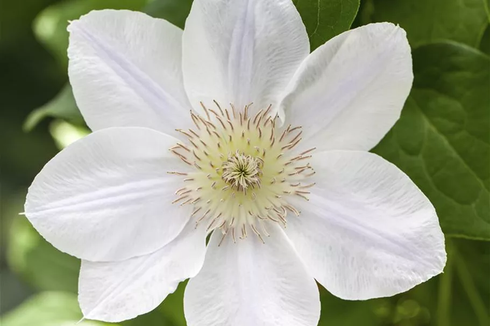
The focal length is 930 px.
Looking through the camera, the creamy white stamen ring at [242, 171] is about 299 mm away.
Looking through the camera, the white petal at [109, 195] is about 291 mm away.
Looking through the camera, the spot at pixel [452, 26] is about 320 mm away.
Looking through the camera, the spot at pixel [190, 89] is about 291 mm away.
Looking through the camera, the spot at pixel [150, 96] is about 293 mm away.
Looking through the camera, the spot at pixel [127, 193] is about 292 mm away.
